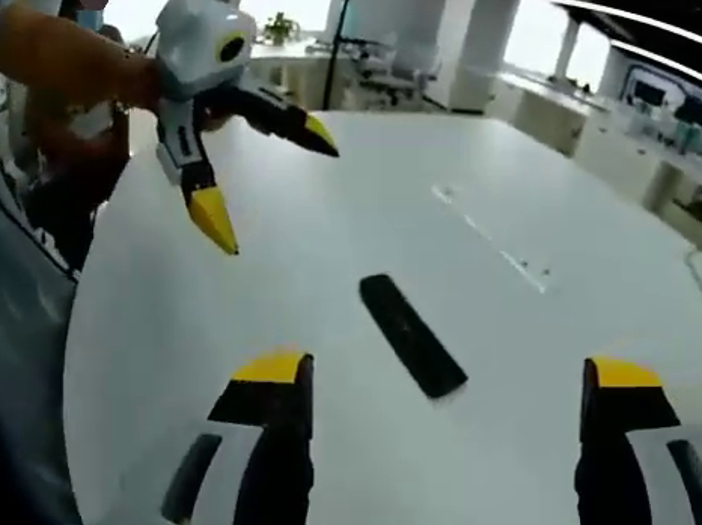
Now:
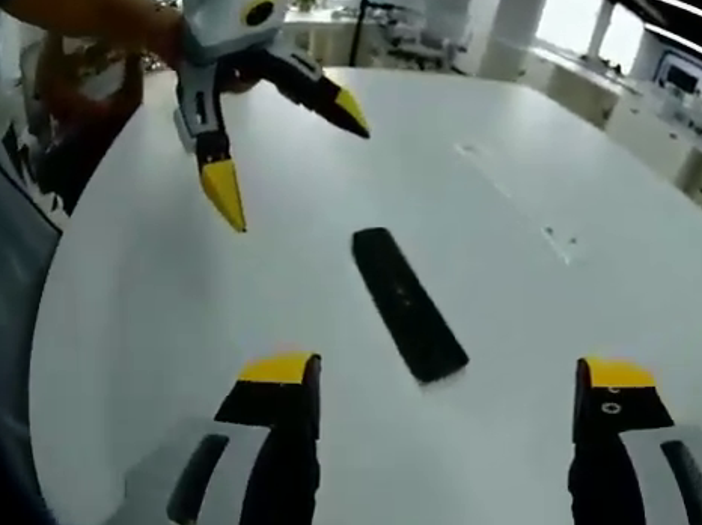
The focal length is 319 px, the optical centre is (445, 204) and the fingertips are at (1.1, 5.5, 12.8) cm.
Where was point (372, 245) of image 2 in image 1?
[377, 289]
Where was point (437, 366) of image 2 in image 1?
[442, 385]
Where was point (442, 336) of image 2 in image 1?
[443, 360]
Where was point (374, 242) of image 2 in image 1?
[378, 287]
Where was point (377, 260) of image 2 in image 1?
[383, 302]
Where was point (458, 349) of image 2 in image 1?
[457, 370]
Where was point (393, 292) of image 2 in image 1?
[400, 328]
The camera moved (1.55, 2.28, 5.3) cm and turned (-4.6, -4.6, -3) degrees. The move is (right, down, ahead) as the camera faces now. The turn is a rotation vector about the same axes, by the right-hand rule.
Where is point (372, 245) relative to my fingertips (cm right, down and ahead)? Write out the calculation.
In image 1: (377, 289)
Lens distortion: too large to triangulate
Estimated depth ≈ 27.5 cm
Right of the camera ≈ -6.4 cm
Down from the camera ≈ 3.7 cm
From the fingertips = (right, down, depth) - fingertips = (-6.4, 3.7, 27.5) - (1.1, 5.5, 12.8) = (-7.5, -1.8, 14.7) cm
Is that point where the fingertips would close? no
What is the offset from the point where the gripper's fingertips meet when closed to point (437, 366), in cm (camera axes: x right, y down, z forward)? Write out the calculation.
In image 1: (442, 385)
Lens distortion: large, but it mostly cancels out here
Corrected for the turn = (442, 385) rotated by (4.6, 4.6, 3) degrees = (459, 353)
Parallax in x = 459 - 437 = 22 px
Pixels from centre = 459 - 445 = 14 px
Depth = (focal length * move right - pixels from centre * move ahead) / parallax = (319 * 1.55 - 14 * 5.3) / 22 = (494.45 - 74.2) / 22 = 420.25 / 22 = 19.1 cm
Right of the camera ≈ -0.5 cm
Down from the camera ≈ 10.7 cm
From the fingertips = (right, down, depth) - fingertips = (-0.5, 10.7, 19.1) - (1.1, 5.5, 12.8) = (-1.6, 5.2, 6.3) cm
Is that point where the fingertips would close? no
